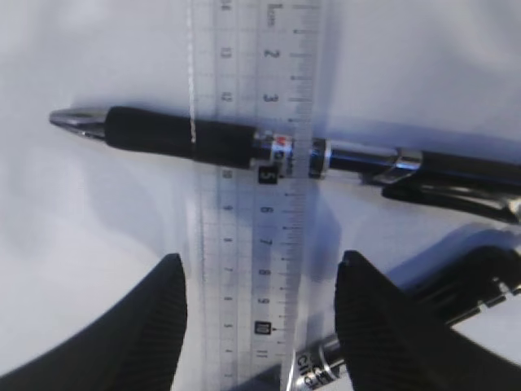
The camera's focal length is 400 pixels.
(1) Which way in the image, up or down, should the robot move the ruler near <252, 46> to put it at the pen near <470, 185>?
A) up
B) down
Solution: B) down
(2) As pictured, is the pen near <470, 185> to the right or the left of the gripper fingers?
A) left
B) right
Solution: B) right
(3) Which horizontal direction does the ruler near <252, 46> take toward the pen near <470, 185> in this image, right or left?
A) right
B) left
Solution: A) right
